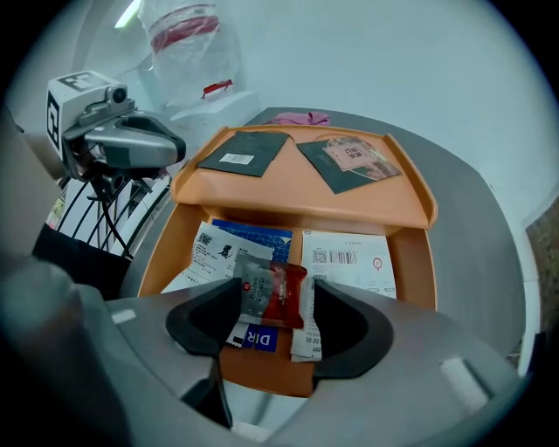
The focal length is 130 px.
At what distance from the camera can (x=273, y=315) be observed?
9.7 centimetres

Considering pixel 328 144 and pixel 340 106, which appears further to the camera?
pixel 340 106

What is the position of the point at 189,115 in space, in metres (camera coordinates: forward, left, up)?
(0.263, 0.245, 0.280)

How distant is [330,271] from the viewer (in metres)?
0.116

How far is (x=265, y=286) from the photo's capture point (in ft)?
0.354

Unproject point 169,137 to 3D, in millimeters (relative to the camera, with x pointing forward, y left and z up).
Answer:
(86, 97, 72)

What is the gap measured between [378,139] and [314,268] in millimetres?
186

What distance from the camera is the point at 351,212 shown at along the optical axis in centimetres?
8.7

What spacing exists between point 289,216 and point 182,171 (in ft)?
0.378

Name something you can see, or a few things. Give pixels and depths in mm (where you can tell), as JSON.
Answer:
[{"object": "white packets", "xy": [349, 258], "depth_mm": 120}, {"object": "small grey-and-red packet", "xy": [275, 288], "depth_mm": 107}, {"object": "orange tray", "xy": [412, 266]}, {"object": "white label", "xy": [237, 158], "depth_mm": 128}, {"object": "white-and-blue packet", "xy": [218, 249], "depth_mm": 121}]

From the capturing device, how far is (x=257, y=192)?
102 mm

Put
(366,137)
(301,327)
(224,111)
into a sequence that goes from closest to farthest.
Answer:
(301,327)
(366,137)
(224,111)

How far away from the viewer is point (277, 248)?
13.4 cm

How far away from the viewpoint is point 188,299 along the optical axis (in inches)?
2.07

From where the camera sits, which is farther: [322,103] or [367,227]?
[322,103]

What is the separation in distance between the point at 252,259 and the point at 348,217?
0.299 ft

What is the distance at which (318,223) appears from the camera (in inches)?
5.07

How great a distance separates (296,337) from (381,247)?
0.124 m
